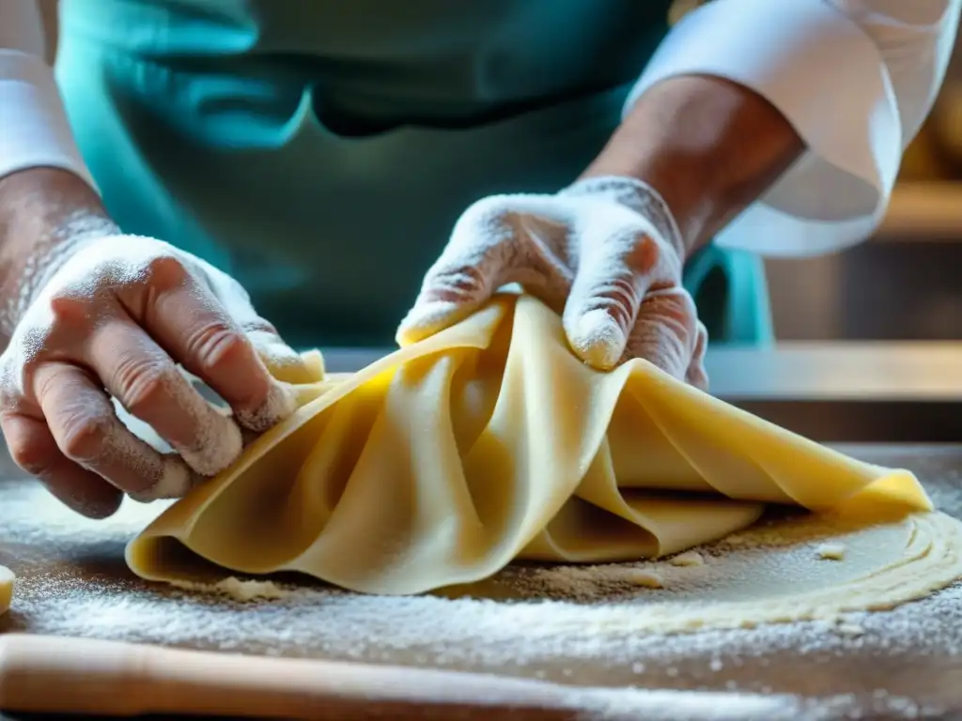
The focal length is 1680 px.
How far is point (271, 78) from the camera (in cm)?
91.4
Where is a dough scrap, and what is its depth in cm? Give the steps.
Location: (503, 467)
Opposite edges: (127, 548), (907, 473)
Size in pixels = √((907 − 127)² + (548 − 473)²) = 784 px
True size ≈ 29.0 cm
Distance = focal length × true size / size in pixels = 1680 × 29.0 / 784 = 62.1 cm
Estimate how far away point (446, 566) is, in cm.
57.5
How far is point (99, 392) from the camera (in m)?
0.605
